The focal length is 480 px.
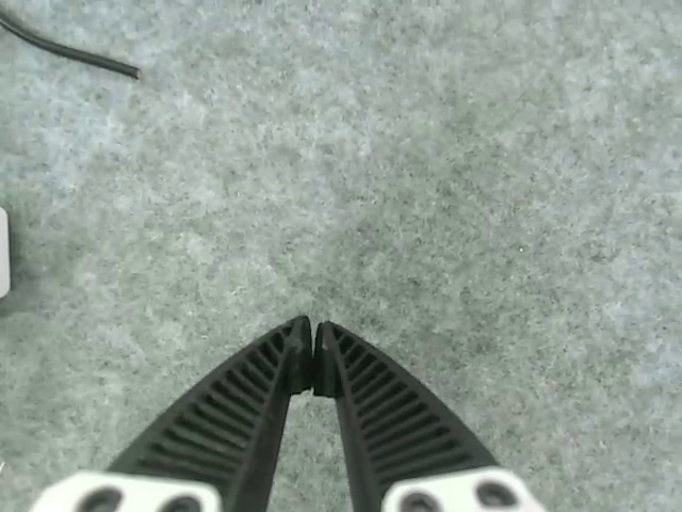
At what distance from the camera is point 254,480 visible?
86 millimetres

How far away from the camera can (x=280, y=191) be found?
0.541 ft

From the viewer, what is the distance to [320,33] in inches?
6.80

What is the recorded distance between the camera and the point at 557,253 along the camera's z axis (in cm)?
17.4

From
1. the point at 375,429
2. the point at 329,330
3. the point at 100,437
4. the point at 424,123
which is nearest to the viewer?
the point at 375,429

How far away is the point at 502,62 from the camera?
0.179 meters

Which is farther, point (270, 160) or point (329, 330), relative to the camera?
point (270, 160)

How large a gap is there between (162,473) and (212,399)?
21mm

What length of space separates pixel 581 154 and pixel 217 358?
0.149 metres

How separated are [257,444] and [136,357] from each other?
8.3 centimetres

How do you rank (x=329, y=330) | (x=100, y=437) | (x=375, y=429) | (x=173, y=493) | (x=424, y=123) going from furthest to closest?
1. (x=424, y=123)
2. (x=100, y=437)
3. (x=329, y=330)
4. (x=375, y=429)
5. (x=173, y=493)

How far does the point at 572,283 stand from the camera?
0.173 metres

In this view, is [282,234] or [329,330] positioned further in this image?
[282,234]

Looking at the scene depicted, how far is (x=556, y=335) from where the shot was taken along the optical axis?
171 mm

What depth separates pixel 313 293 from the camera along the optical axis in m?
0.163

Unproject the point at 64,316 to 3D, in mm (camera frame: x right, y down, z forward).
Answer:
(-92, 19, 154)

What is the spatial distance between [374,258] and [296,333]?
0.051 metres

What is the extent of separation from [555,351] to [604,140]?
0.081 m

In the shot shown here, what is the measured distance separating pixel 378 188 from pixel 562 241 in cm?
6.9

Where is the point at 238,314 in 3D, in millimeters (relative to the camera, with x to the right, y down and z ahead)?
(-38, 19, 160)

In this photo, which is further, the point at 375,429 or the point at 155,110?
the point at 155,110

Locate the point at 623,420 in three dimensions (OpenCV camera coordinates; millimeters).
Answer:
(96, 58, 170)

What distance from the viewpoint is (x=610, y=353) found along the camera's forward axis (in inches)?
6.77
